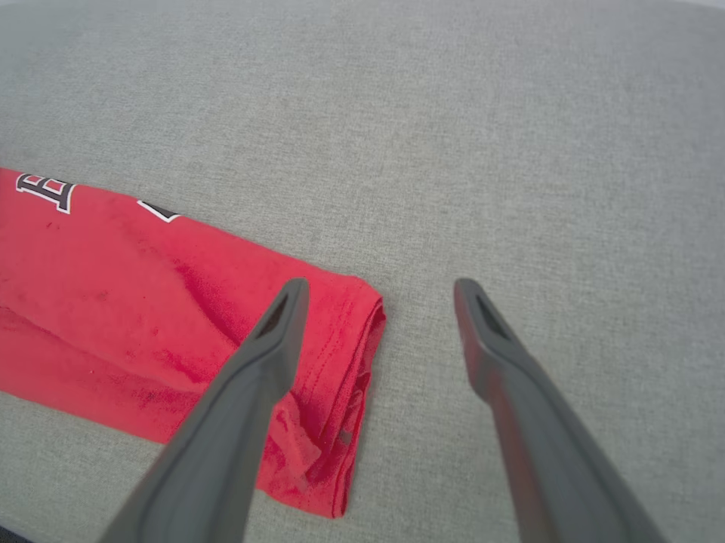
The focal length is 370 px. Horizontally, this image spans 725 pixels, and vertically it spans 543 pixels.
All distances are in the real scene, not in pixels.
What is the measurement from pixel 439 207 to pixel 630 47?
217 mm

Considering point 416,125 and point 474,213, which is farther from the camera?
point 416,125

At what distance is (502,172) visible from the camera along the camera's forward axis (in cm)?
23.1

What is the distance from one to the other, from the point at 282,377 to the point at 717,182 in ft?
0.935

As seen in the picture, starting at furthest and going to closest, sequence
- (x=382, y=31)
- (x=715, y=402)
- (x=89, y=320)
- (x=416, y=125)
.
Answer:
(x=382, y=31) → (x=416, y=125) → (x=89, y=320) → (x=715, y=402)

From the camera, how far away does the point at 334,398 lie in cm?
18.2

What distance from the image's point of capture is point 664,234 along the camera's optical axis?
0.204m

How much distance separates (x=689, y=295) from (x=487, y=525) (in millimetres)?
162

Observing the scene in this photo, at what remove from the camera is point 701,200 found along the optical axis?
0.688 feet

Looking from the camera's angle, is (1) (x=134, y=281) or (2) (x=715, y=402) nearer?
(2) (x=715, y=402)

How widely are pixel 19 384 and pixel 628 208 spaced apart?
1.254 ft

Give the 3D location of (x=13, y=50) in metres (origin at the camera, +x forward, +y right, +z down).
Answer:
(0.396, -0.390, -0.247)

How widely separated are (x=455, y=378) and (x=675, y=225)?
16.1cm

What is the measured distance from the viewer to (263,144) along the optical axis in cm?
26.4

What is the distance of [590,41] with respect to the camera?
27.7 cm

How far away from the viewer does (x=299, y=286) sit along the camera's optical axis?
3.95 inches

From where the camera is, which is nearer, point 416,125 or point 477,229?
point 477,229

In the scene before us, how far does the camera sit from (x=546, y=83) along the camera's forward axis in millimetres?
259

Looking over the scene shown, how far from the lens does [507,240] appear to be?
0.213m

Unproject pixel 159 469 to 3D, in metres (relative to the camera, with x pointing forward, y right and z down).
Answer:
(0.060, -0.033, 0.032)

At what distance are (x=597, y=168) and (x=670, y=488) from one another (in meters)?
0.180

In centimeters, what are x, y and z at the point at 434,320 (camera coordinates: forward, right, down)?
(20.1, 4.0, 2.7)

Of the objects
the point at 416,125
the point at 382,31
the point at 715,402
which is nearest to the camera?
the point at 715,402
